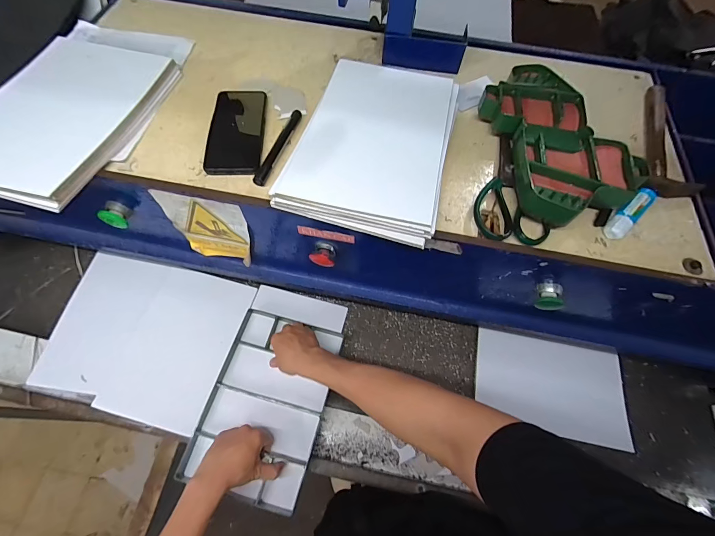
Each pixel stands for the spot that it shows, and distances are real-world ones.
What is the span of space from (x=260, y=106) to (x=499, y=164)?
0.366 metres

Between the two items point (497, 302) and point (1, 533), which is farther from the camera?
point (1, 533)

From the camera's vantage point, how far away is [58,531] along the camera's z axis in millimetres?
1316

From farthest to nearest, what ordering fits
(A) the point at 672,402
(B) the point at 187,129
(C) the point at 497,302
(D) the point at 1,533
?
(D) the point at 1,533 > (A) the point at 672,402 > (C) the point at 497,302 > (B) the point at 187,129

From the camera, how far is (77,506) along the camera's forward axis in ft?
4.288

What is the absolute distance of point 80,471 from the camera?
4.545 feet

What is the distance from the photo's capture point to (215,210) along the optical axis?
1.481ft

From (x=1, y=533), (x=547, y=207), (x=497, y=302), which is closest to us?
(x=547, y=207)

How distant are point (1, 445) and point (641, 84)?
2.382m

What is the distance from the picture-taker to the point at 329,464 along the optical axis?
57.7 cm

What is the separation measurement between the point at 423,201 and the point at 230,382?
0.480 metres

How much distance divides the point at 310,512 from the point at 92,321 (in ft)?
3.445

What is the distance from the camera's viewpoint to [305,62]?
56.7 centimetres

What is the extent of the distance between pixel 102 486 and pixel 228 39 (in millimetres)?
1691

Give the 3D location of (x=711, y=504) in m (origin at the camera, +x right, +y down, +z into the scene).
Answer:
(0.641, 0.428, 0.593)

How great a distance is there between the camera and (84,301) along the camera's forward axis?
27.07 inches

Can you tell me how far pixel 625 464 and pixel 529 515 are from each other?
20.14 inches

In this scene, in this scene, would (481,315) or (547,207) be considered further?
(481,315)

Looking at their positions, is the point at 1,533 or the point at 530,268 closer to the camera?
the point at 530,268

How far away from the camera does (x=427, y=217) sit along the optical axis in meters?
0.389

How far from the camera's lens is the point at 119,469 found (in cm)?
136.3

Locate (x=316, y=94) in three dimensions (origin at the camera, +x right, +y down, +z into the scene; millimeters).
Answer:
(-66, -281, 531)

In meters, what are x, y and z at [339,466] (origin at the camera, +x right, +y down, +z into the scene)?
(-0.032, 0.349, 0.577)
